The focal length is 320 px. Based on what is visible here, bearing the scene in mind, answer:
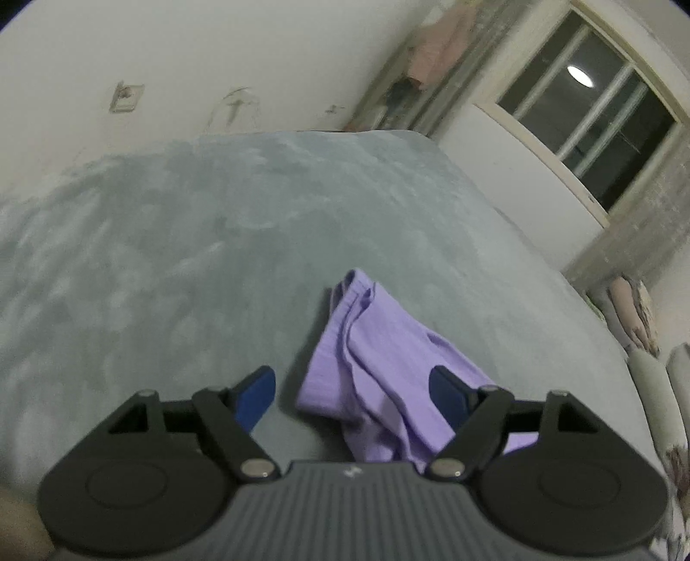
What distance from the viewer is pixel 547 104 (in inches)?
68.23

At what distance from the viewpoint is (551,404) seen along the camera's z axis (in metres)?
0.077

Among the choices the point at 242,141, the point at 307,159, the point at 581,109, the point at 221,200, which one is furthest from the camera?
the point at 581,109

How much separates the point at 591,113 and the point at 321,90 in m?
1.986

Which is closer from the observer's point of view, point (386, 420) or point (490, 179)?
point (386, 420)

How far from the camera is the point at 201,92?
82.7 cm

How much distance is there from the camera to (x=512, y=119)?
72.50 inches

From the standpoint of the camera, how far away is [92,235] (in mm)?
134

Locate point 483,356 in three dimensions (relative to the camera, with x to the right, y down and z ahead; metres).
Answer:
(0.135, 0.061, 0.308)

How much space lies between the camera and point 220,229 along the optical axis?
0.666 ft

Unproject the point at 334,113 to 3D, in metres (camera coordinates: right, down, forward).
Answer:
(-0.116, -1.142, 1.767)

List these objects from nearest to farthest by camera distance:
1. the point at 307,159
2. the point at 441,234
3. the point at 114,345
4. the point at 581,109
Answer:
the point at 114,345 → the point at 307,159 → the point at 441,234 → the point at 581,109

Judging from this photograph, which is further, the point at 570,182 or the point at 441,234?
the point at 570,182

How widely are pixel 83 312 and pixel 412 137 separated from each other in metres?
1.176

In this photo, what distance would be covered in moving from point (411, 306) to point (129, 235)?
231mm

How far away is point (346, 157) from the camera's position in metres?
0.459

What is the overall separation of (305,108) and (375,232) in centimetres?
148.8

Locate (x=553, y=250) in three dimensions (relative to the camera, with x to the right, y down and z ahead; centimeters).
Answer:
(153.6, -35.8, 209.2)

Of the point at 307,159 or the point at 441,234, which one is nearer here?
the point at 307,159

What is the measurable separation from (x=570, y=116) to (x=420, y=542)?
270.3cm

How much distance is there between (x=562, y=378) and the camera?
1.339ft

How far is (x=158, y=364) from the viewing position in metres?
0.125
